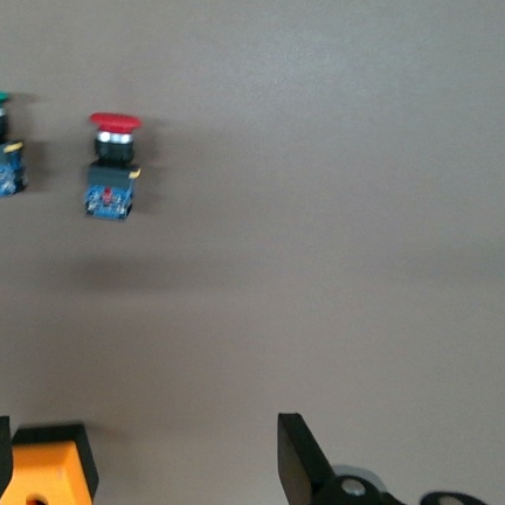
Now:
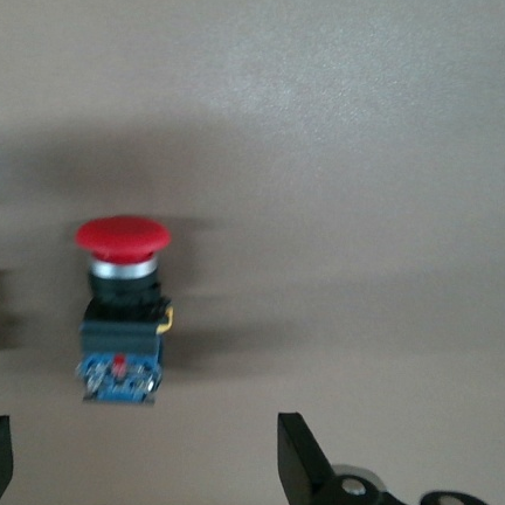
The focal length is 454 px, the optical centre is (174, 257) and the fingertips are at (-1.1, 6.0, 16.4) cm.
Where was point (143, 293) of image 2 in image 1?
[123, 153]
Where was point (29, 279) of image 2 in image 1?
[60, 148]
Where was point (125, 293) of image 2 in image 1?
[113, 151]
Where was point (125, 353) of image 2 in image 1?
[111, 187]
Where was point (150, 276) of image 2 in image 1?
[128, 144]
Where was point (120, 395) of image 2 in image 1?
[106, 213]
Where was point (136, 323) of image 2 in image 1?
[118, 169]
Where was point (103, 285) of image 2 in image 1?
[102, 145]
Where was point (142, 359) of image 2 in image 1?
[120, 191]
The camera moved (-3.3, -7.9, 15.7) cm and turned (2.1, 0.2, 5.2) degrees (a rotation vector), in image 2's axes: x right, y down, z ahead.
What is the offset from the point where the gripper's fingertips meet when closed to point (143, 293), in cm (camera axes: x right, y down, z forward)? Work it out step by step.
In image 1: (123, 153)
Lens distortion: small
Corrected for the turn = (123, 153) rotated by (-2.1, -0.2, -5.2) degrees = (113, 175)
Shift in y = 175 - 293 = -118 px
Pixels from centre = 175 - 257 = -82 px
Depth = (focal length * move down - pixels from centre * move ahead) / shift = (454 * (-7.9) - (-82) * 15.7) / (-118) = (-3586.6 - (-1287.4)) / (-118) = -2299.2 / (-118) = 19.5 cm
Right of the camera = (x - centre x) * depth / focal length = (143 - 174) * 19.5 / 454 = -1.3 cm
Down from the camera = (y - centre y) * depth / focal length = (293 - 257) * 19.5 / 454 = 1.5 cm
From the fingertips = (right, down, depth) - fingertips = (-1.3, 1.5, 19.5) - (-1.1, 6.0, 16.4) = (-0.2, -4.5, 3.1) cm
Between the fingers? no
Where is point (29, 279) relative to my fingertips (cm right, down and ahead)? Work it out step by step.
In image 1: (60, 148)
Lens distortion: small
Corrected for the turn = (60, 148) rotated by (-2.1, -0.2, -5.2) degrees = (51, 176)
Shift in y = 176 - 279 = -103 px
Pixels from centre = 176 - 257 = -81 px
Depth = (focal length * move down - pixels from centre * move ahead) / shift = (454 * (-7.9) - (-81) * 15.7) / (-103) = (-3586.6 - (-1271.7)) / (-103) = -2314.9 / (-103) = 22.5 cm
Right of the camera = (x - centre x) * depth / focal length = (29 - 174) * 22.5 / 454 = -7.2 cm
Down from the camera = (y - centre y) * depth / focal length = (279 - 257) * 22.5 / 454 = 1.1 cm
From the fingertips = (right, down, depth) - fingertips = (-7.2, 1.1, 22.5) - (-1.1, 6.0, 16.4) = (-6.1, -4.9, 6.1) cm
Between the fingers? no
